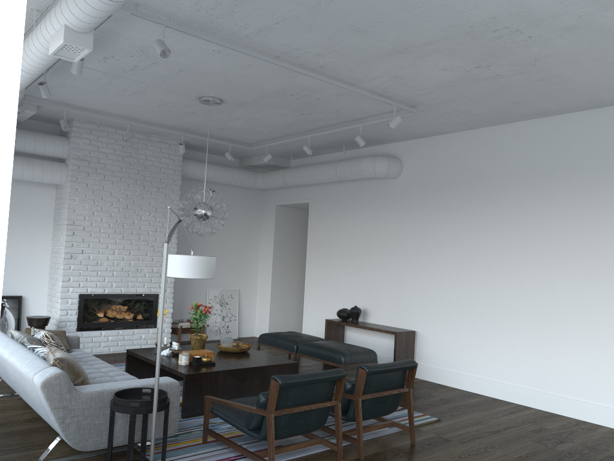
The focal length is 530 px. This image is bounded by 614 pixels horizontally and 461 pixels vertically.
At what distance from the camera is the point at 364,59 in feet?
15.0

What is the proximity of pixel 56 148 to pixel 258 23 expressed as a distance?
446 cm

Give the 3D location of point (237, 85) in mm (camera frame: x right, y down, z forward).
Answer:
(-711, -1486, 5456)

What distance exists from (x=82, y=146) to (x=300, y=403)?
5.26 meters

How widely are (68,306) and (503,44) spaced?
242 inches

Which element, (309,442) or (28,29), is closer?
(309,442)

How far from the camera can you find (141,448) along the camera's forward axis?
3.68m

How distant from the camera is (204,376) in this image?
488 cm

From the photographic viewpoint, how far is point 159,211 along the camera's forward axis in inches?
317

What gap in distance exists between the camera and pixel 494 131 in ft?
21.1

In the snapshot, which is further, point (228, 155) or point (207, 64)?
point (228, 155)

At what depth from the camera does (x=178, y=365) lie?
5091 mm

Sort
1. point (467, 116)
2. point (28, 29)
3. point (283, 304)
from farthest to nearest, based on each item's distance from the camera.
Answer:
1. point (283, 304)
2. point (467, 116)
3. point (28, 29)

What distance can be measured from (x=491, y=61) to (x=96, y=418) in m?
4.08

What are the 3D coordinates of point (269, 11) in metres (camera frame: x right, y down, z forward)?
(-0.27, -1.55, 3.77)

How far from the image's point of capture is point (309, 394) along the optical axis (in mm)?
3800

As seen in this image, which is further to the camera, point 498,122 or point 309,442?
point 498,122

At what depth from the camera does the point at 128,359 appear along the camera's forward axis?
5763 millimetres

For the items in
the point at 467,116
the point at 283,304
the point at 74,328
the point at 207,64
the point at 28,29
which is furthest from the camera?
the point at 283,304

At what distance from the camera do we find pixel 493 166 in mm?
6420

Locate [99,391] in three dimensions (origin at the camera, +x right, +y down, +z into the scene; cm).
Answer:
(-140, 108, 359)

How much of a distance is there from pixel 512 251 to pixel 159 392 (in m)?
4.30

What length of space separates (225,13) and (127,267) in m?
4.86
